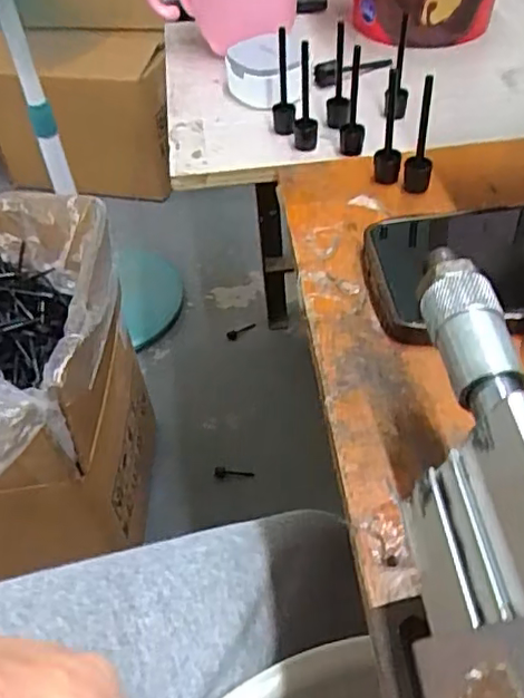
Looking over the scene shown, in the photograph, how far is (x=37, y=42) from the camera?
1627 mm

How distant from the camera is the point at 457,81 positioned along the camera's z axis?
47.2 cm

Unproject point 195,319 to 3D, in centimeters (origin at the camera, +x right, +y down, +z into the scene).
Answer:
(-13.0, -5.8, 131.6)

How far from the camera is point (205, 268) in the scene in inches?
57.83

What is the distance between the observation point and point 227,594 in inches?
15.76

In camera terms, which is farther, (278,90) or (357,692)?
(278,90)

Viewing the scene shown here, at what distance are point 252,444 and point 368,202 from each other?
802 mm

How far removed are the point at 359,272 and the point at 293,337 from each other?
0.926 metres

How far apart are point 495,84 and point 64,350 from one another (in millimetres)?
454

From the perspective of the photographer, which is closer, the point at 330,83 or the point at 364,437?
the point at 364,437

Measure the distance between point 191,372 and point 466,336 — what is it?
41.97 inches

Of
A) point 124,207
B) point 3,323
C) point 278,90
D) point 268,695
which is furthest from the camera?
point 124,207

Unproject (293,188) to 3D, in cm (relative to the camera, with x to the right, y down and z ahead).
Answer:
(1.8, -9.2, 38.5)

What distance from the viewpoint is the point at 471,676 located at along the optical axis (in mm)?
118

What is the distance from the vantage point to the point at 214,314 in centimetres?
132.3

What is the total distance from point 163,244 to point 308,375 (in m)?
0.494

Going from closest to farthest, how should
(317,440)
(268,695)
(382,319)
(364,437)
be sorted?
(364,437), (382,319), (268,695), (317,440)

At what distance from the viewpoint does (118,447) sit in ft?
2.893

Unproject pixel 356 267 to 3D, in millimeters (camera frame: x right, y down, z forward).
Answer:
(47, -41, 333)

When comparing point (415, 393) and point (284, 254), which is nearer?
point (415, 393)

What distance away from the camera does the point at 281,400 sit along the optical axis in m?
1.174

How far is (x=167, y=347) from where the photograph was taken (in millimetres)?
1279

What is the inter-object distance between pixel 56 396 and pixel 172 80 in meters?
0.322
